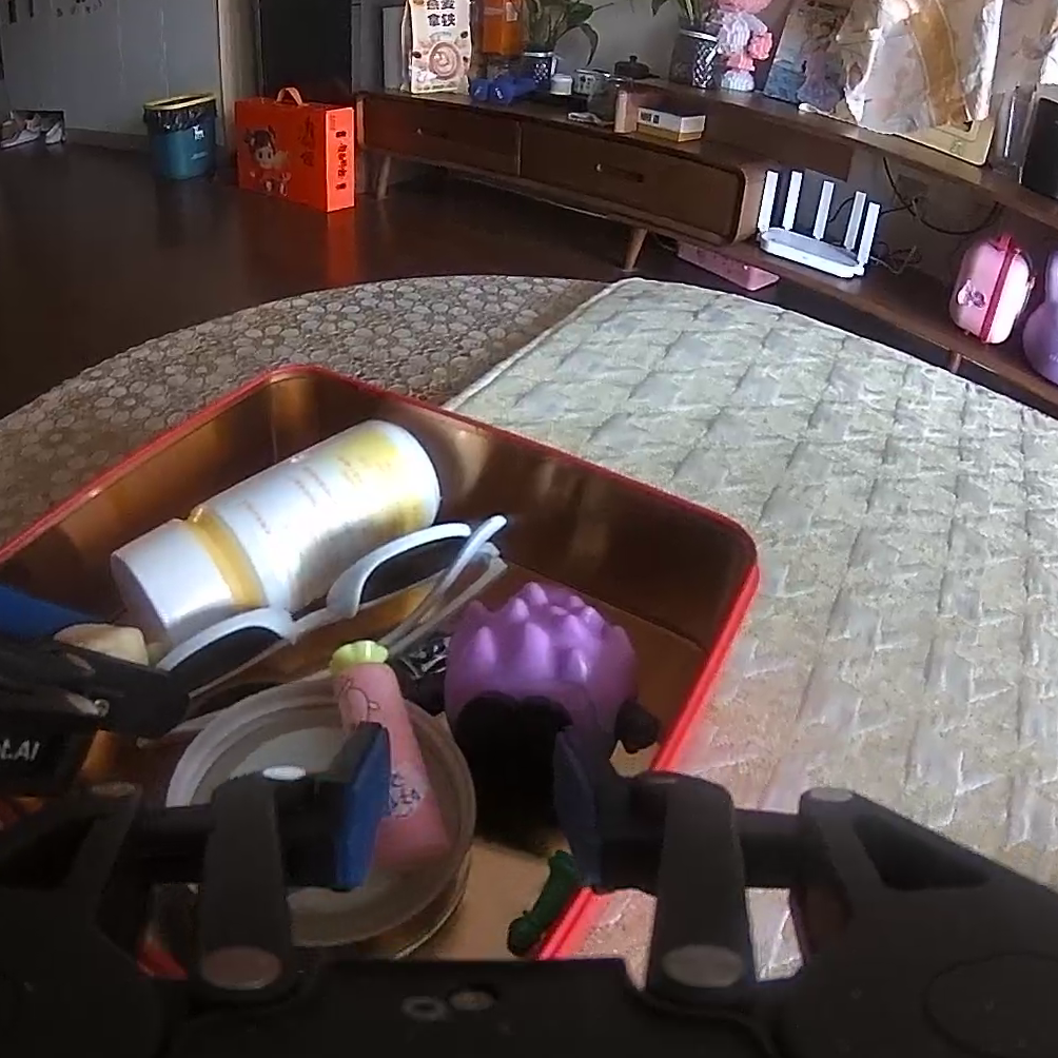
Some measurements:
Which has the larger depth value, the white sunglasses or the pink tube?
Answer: the white sunglasses
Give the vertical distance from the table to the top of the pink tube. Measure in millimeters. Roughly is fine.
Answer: approx. 48mm
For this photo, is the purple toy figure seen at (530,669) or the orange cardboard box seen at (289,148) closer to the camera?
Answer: the purple toy figure
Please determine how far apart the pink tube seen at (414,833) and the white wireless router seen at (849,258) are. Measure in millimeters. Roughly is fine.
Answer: approx. 1694mm
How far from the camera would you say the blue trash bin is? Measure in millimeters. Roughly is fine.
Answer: approx. 2294mm
